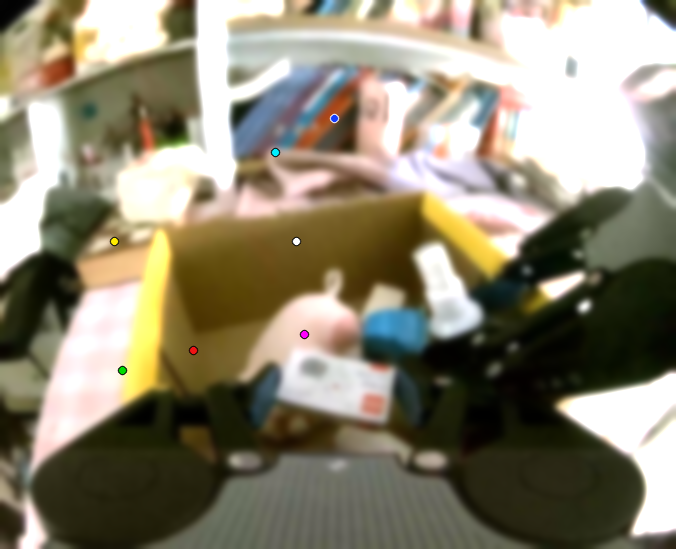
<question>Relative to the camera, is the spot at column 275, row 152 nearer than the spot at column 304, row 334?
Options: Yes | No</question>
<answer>No</answer>
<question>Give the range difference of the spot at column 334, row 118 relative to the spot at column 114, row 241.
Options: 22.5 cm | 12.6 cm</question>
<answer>22.5 cm</answer>
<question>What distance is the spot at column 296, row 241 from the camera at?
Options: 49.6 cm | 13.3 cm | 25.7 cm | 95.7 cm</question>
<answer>25.7 cm</answer>
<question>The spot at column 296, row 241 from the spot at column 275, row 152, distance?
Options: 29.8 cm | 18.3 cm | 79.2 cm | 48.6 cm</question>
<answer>29.8 cm</answer>
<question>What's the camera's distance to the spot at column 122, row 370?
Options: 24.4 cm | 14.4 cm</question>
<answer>24.4 cm</answer>
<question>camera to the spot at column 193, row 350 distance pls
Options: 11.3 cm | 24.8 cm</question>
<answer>24.8 cm</answer>
